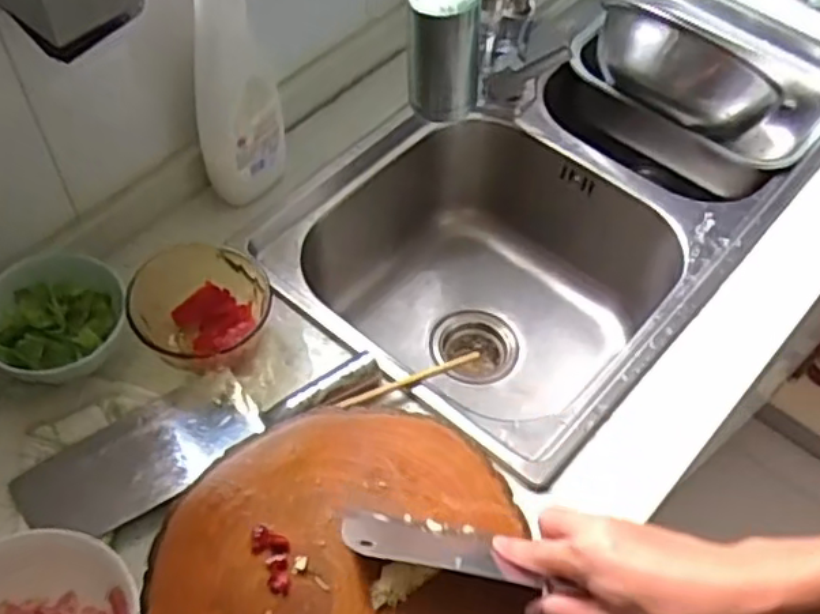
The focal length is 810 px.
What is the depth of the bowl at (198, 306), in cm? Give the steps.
Edge pixels: (125, 304), (272, 304)
Real size: about 13.7 cm
Size in the image = 272 - 125 = 147 px
Distance from the camera = focal length * real size / size in the image = 810 * 13.7 / 147 = 75.5 cm
